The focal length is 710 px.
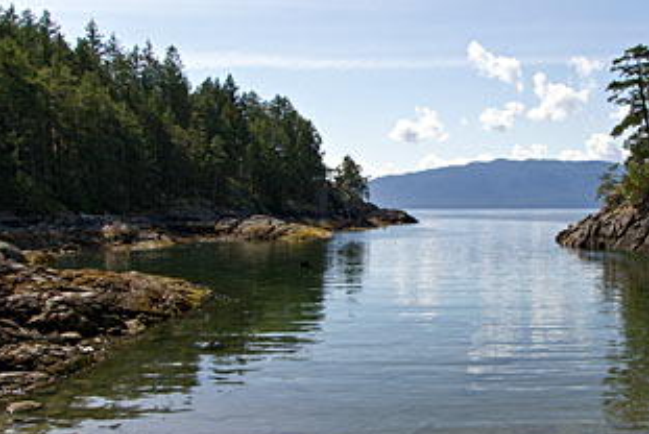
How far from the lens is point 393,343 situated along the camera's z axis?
103 feet

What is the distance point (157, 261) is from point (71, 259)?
7647 millimetres

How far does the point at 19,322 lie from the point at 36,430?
46.5 feet

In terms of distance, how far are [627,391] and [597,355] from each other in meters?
5.75

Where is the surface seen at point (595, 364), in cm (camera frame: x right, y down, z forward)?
(1022, 554, 2487)

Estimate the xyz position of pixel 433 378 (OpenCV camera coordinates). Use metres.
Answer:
(3.87, 5.69, 24.12)

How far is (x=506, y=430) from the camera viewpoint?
17630 millimetres

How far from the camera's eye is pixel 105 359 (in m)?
29.3

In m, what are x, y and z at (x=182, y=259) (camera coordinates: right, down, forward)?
(-13.56, 4.66, 75.67)

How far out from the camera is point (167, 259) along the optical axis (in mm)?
75500

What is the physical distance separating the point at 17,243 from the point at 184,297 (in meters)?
45.8

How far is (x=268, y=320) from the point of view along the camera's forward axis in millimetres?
38776

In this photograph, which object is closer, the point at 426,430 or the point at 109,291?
the point at 426,430

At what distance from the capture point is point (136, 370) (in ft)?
89.7

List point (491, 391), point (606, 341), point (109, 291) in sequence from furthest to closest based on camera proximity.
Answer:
point (109, 291) > point (606, 341) > point (491, 391)

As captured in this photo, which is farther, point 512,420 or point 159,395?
point 159,395

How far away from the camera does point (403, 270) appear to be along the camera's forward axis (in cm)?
6584

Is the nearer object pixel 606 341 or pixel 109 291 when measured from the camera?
pixel 606 341

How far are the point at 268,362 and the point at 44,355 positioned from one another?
813cm

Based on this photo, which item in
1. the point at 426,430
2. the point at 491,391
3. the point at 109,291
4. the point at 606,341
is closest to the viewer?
the point at 426,430

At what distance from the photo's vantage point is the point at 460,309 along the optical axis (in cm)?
4028

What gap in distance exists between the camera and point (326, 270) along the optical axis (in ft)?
218

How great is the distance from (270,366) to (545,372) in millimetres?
10410
